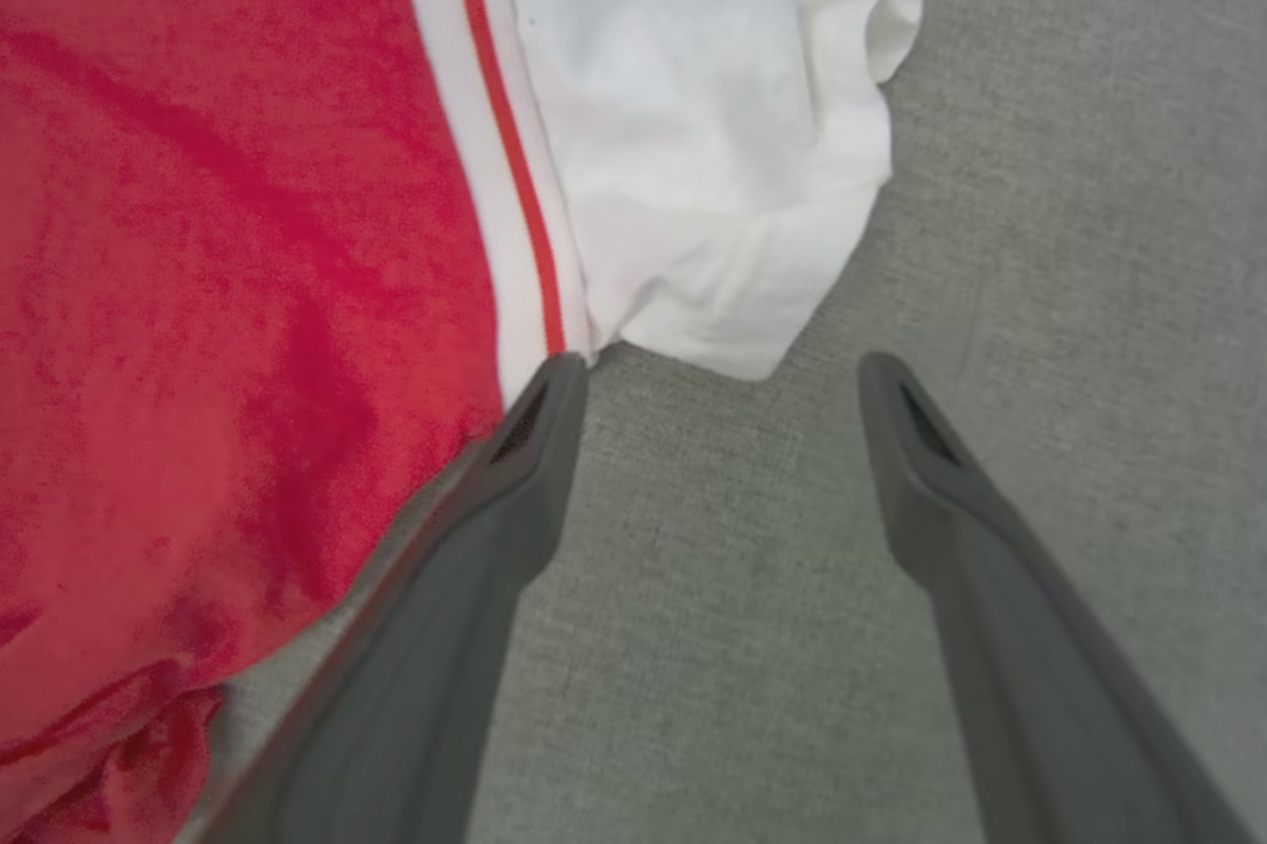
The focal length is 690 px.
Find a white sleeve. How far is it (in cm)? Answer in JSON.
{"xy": [686, 115], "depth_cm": 12.5}
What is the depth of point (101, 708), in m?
0.112
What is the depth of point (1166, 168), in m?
0.170
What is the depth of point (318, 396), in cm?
13.5
